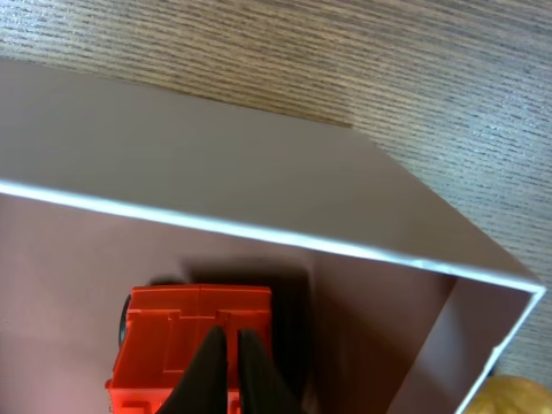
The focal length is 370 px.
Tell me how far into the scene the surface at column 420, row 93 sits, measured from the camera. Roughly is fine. That's 14cm.
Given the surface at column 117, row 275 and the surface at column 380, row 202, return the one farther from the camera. The surface at column 117, row 275 lies farther out.
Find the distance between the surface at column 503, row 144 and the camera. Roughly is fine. Around 15cm.
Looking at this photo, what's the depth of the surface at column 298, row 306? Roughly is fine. That's 17cm.
